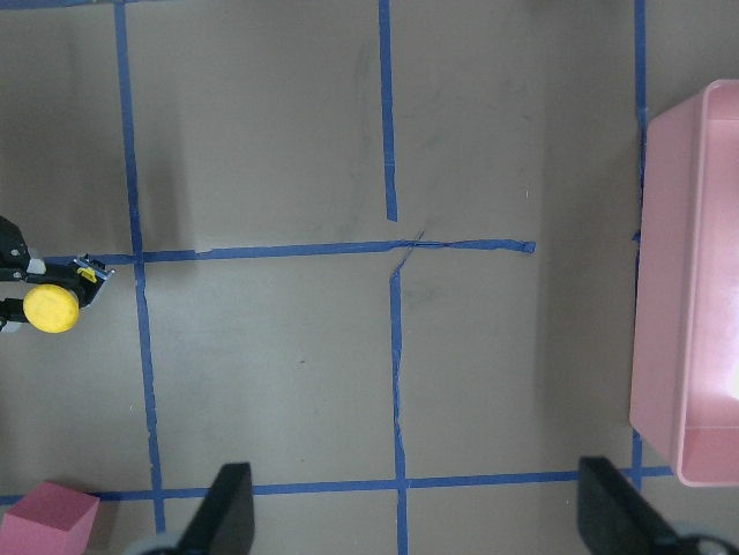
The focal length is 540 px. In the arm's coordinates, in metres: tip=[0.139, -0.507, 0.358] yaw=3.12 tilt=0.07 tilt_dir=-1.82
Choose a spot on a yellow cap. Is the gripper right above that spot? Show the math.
Yellow cap: pixel (50, 305)
Spot straight below the gripper: (382, 324)
Offset right in the picture ~ -0.248 m
Offset up in the picture ~ 0.034 m
Picture right, in the arm's axes = (cos(yaw), sin(yaw)) = (cos(3.12), sin(3.12)) = (-1.000, 0.022)
Picture up, in the arm's axes = (-sin(yaw), cos(yaw)) = (-0.022, -1.000)
Move = offset right * picture right + offset up * picture up = -0.248 * (-1.000, 0.022) + 0.034 * (-0.022, -1.000) = (0.247, -0.039) m
Goal = tip + move = (0.139, -0.507) + (0.247, -0.039) = (0.386, -0.546) m
Length of the move = sqrt(0.247**2 + (-0.039)**2) = 0.250 m
Lined up (within 0.02 m)? 0.250 >= 0.02, so no
